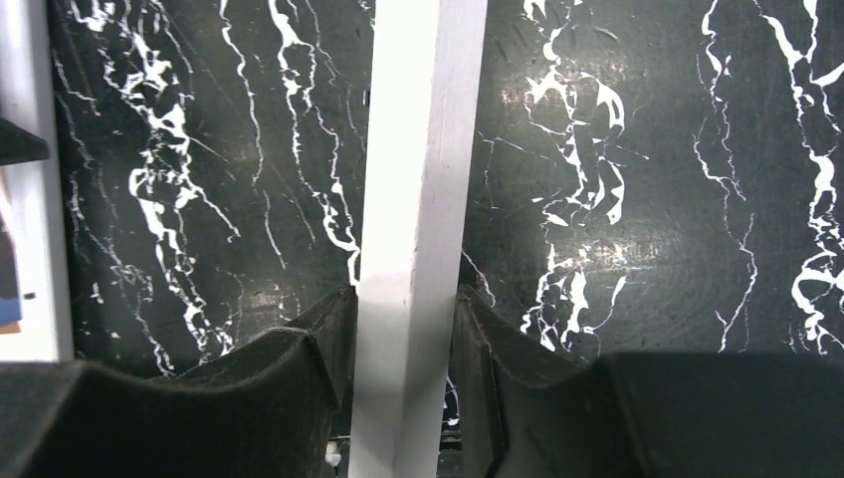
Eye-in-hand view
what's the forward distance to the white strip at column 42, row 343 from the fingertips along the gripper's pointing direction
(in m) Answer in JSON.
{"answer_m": 0.070}
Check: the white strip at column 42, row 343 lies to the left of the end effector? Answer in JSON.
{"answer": true}
